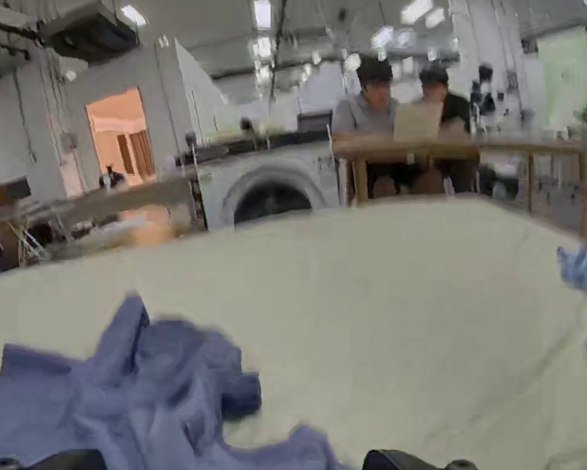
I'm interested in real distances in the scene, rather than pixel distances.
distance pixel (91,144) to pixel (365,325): 6.88 metres
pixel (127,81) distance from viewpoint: 5.60 metres
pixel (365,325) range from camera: 0.40 metres
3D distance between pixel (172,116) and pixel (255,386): 6.47 metres
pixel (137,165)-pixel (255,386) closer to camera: pixel (255,386)
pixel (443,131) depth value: 2.00 metres
